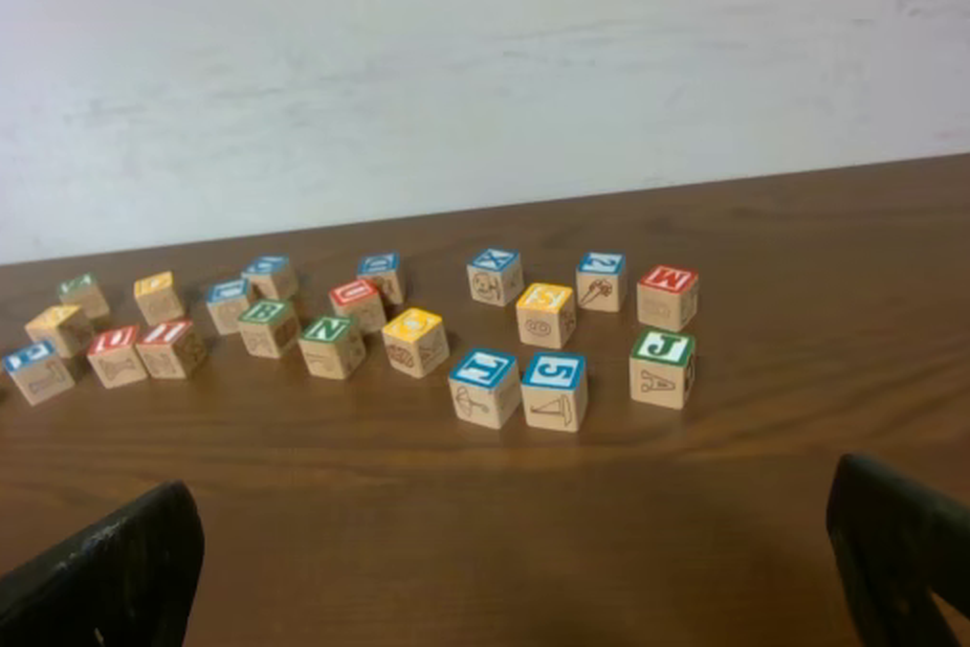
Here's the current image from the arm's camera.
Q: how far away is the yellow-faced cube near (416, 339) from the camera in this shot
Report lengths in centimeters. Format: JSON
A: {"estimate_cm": 38.5}
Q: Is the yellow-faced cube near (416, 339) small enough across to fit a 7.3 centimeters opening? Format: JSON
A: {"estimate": true}
